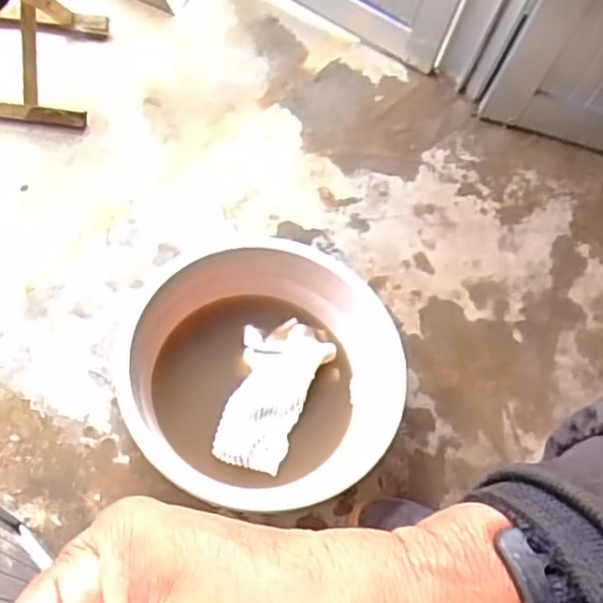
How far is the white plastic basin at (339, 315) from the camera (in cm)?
96.9
